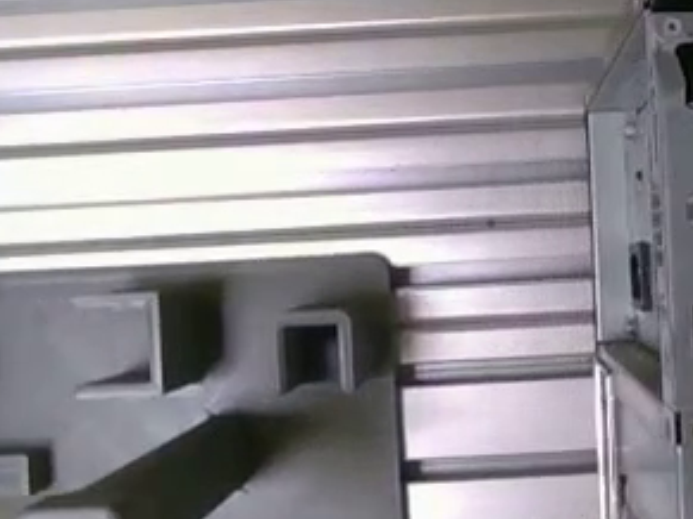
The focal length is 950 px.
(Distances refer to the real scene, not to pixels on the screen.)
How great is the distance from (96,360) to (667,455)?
25.3 centimetres

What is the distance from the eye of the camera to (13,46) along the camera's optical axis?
40.9cm

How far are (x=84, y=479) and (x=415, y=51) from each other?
8.55 inches

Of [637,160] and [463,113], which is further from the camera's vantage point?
[463,113]

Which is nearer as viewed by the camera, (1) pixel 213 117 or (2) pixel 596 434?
(2) pixel 596 434

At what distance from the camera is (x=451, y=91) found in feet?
1.237

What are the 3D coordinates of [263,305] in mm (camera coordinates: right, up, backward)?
(-32, -19, -386)

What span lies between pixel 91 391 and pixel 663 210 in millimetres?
237

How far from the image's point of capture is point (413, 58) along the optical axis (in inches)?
14.95

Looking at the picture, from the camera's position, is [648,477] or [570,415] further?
[570,415]

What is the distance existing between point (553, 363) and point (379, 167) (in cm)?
10.5

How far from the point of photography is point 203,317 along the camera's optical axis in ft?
1.279

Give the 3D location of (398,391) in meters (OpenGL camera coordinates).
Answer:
(0.022, -0.054, -0.383)

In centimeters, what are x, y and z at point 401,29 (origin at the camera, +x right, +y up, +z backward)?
(2.3, 9.2, -38.0)

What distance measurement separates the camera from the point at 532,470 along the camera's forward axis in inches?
14.72

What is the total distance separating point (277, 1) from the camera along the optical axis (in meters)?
0.389

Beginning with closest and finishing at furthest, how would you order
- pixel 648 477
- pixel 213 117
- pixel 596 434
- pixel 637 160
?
pixel 648 477, pixel 637 160, pixel 596 434, pixel 213 117

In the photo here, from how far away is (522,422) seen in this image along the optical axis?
37.4 cm

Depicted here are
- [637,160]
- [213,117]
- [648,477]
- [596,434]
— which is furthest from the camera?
[213,117]

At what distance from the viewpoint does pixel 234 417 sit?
388 millimetres

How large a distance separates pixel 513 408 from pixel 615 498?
6.4 cm

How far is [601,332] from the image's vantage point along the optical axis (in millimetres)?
360

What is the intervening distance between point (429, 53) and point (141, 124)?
12.0cm
